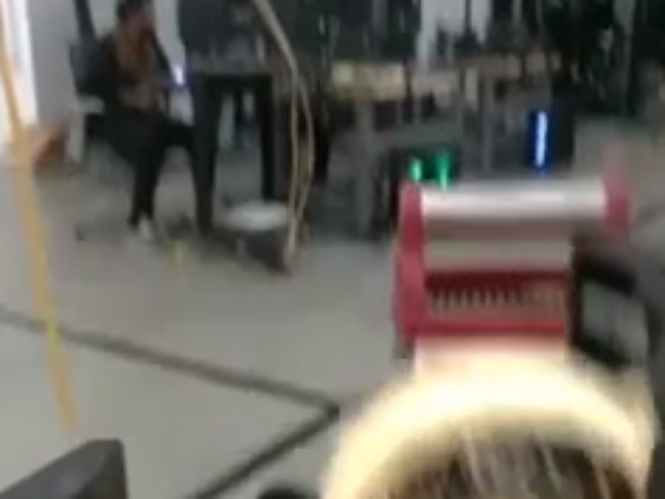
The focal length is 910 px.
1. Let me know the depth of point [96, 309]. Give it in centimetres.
380.8 centimetres
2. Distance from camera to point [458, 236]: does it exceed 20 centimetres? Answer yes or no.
yes
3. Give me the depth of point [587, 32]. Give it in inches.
211.5 inches
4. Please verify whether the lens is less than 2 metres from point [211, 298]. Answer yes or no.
no
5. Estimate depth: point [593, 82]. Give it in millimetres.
5404 millimetres
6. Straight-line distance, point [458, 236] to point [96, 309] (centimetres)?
352.3 centimetres
